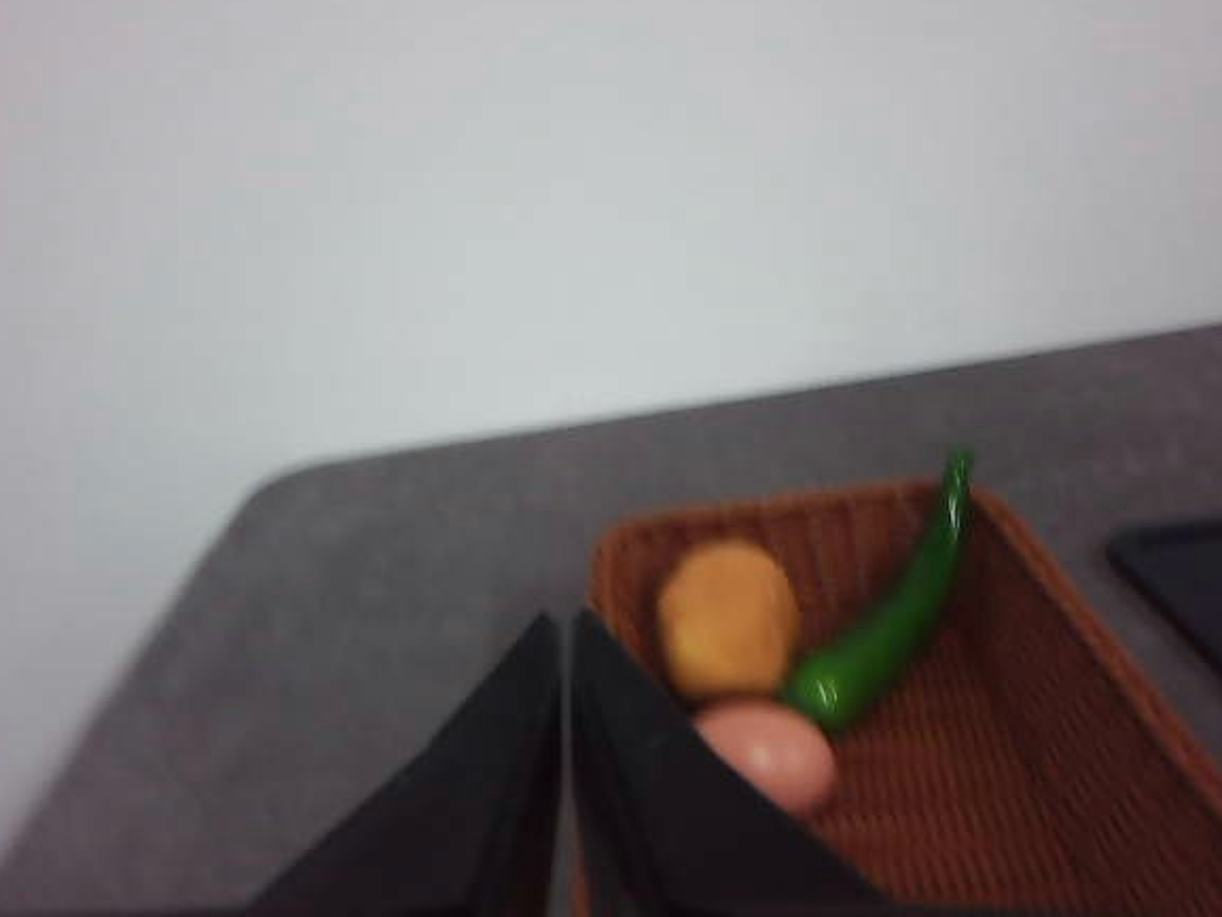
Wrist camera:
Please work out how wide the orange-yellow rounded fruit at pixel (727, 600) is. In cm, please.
6.4
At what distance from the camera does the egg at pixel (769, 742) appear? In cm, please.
35.1
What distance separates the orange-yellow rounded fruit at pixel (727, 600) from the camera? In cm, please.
40.8
